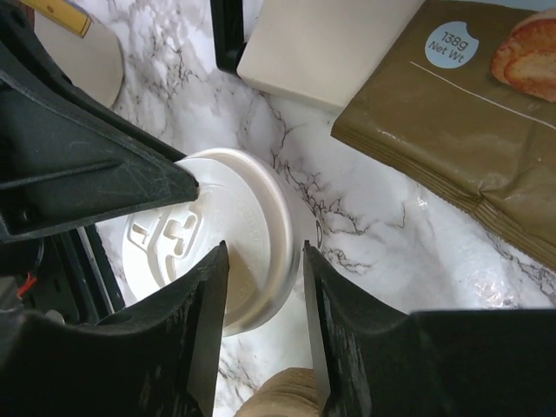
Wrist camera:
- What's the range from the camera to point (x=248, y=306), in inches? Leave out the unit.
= 5.7
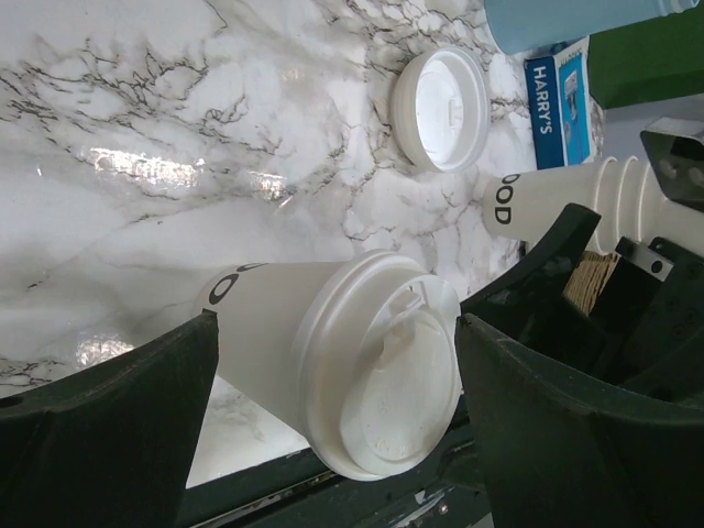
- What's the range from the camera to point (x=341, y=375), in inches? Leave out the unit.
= 5.4
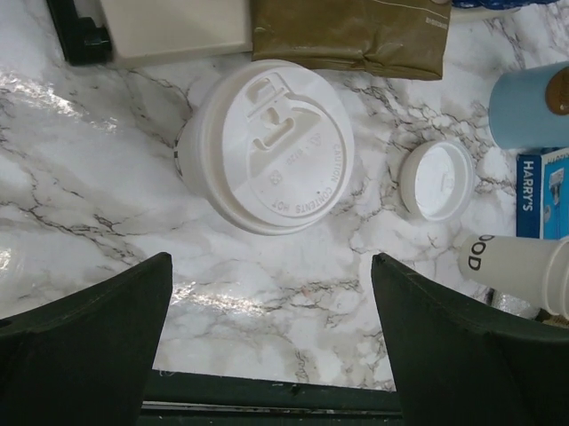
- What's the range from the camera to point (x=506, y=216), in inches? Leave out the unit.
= 20.4
